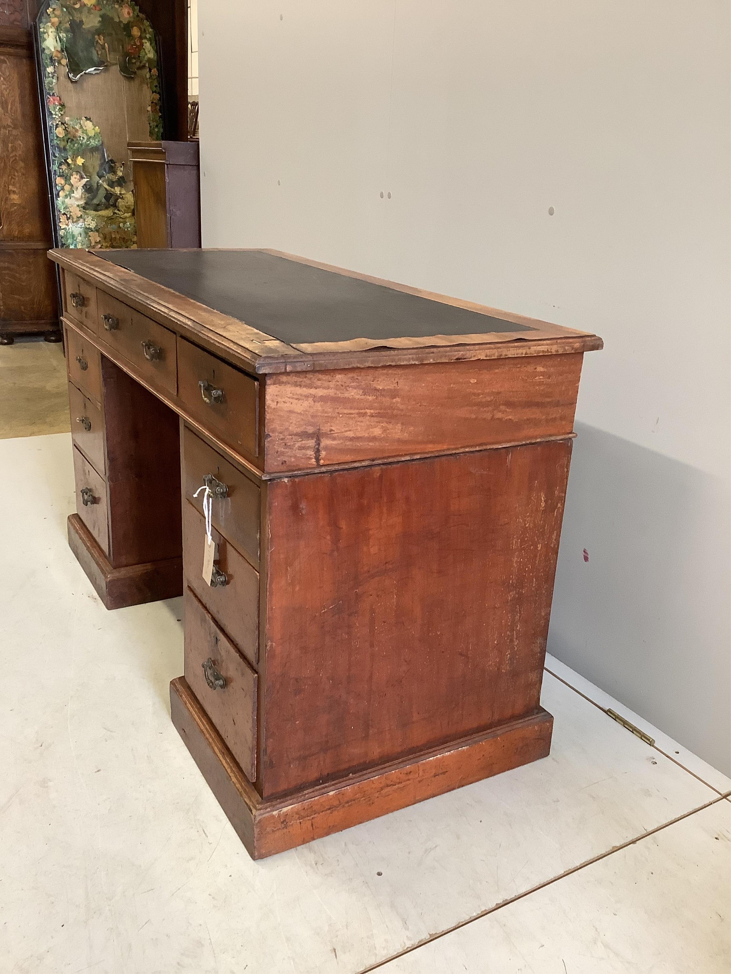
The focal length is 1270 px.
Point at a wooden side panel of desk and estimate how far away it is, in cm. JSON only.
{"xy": [404, 606], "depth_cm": 225.7}
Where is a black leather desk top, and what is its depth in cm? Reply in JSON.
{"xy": [300, 297], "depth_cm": 247.5}
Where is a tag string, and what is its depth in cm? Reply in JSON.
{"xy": [207, 508], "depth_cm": 227.1}
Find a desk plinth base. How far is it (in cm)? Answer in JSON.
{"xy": [351, 791], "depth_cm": 230.6}
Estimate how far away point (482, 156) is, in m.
2.93
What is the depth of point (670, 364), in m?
2.50
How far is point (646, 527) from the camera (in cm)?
261.2
